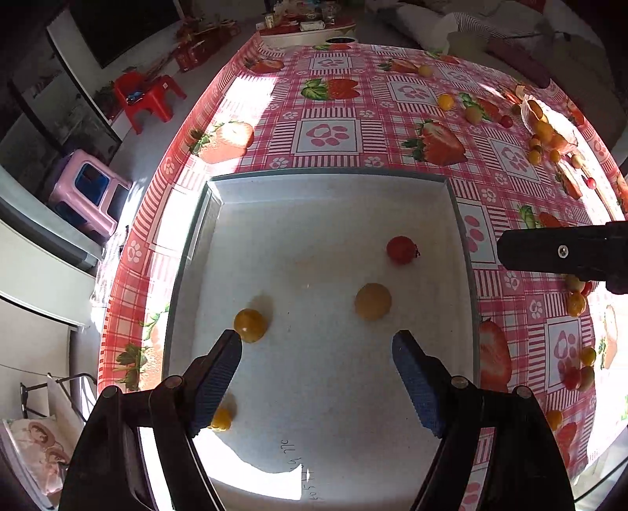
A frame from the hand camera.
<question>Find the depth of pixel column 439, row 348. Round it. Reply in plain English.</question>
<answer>0.15 m or so.</answer>
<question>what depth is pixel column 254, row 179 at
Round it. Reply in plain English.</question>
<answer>About 0.19 m from the camera.</answer>
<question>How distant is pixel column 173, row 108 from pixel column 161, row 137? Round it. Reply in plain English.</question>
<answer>Just about 0.44 m.</answer>
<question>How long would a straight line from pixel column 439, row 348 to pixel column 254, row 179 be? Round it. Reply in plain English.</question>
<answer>About 0.20 m apart.</answer>
